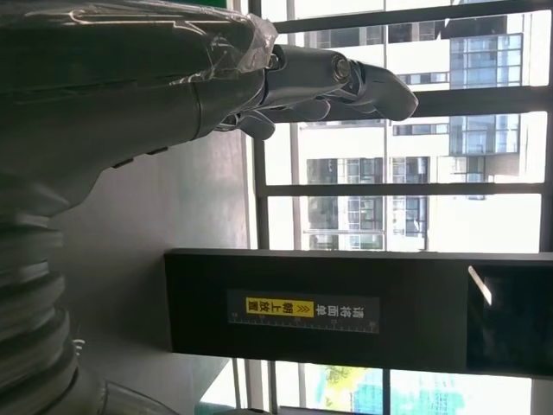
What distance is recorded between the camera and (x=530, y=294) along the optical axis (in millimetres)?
380

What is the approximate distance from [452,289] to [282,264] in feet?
0.663

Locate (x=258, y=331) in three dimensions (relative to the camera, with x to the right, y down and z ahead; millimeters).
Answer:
(-21, 159, 478)

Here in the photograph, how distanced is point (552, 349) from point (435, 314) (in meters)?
0.130

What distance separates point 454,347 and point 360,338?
0.355 ft

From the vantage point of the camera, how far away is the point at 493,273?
1.278 ft

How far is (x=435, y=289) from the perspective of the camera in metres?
0.409

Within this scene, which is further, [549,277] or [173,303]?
[173,303]

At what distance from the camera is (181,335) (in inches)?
20.24

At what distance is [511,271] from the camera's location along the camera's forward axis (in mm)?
384

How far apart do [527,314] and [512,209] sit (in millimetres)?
2181

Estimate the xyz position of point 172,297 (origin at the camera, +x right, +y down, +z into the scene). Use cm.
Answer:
(-13.8, 12.1, 51.2)

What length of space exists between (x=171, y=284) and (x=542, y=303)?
17.72 inches

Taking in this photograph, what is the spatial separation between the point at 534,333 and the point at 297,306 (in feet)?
0.889

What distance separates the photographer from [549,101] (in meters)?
2.054

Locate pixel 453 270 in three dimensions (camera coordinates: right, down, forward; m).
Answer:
(0.201, 0.071, 0.402)

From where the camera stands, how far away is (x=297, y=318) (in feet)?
1.515

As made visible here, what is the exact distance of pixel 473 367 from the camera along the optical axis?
405 millimetres

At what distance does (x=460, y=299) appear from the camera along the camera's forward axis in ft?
1.321
